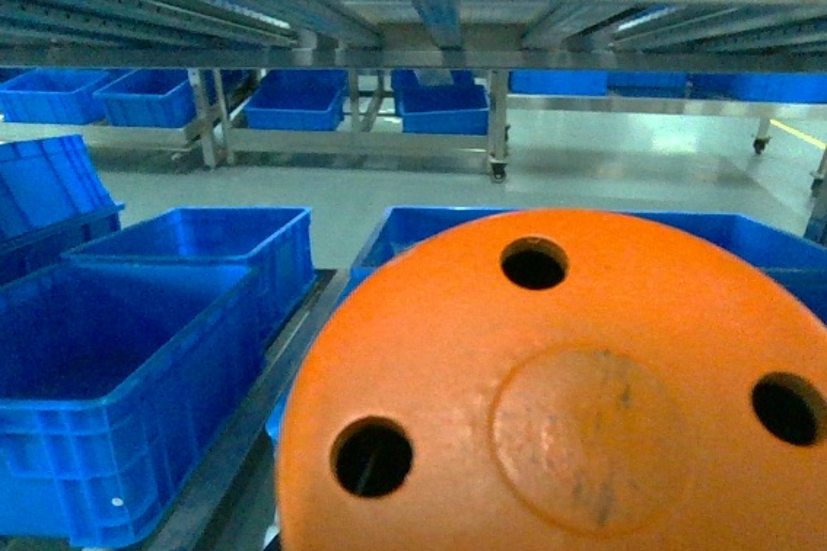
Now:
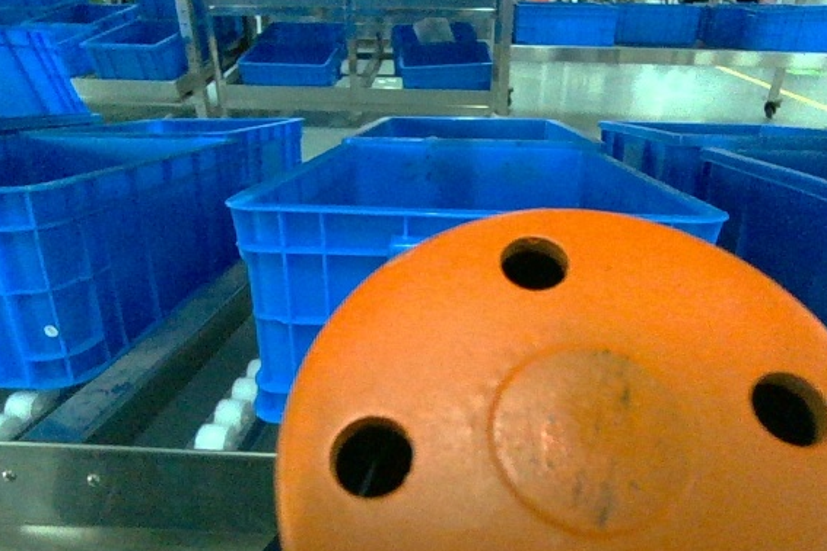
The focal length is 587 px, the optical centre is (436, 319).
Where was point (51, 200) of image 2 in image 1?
[121, 405]
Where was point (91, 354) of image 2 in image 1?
[147, 512]
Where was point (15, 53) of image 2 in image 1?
[50, 160]
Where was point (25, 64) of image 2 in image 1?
[59, 170]
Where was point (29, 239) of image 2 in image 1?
[104, 438]
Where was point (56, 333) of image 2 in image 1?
[121, 502]
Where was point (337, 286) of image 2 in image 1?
hidden
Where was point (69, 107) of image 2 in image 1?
[96, 200]
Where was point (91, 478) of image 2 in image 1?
out of view
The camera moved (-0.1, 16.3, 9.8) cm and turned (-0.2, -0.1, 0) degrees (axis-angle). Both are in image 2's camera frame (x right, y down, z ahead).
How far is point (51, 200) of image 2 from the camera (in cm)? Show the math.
In image 1: (121, 405)
Lens distortion: small
Corrected for the turn = (121, 405) rotated by (0.2, 0.1, 0) degrees = (122, 403)
Shift in y = 403 − 200 = 203 px
Pixels from centre = 403 − 319 = 84 px
Depth = (focal length × move down − pixels from centre × move ahead) ÷ shift = (587 × 16.3 − 84 × 9.8) ÷ 203 = (9568.1 − 823.2) ÷ 203 = 8744.9 ÷ 203 = 43.1 cm
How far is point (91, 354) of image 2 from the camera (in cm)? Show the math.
In image 1: (147, 512)
Lens distortion: small
Corrected for the turn = (147, 512) rotated by (0.2, 0.1, 0) degrees = (149, 510)
Shift in y = 510 − 354 = 156 px
Pixels from centre = 510 − 319 = 191 px
Depth = (focal length × move down − pixels from centre × move ahead) ÷ shift = (587 × 16.3 − 191 × 9.8) ÷ 156 = (9568.1 − 1871.8) ÷ 156 = 7696.3 ÷ 156 = 49.3 cm
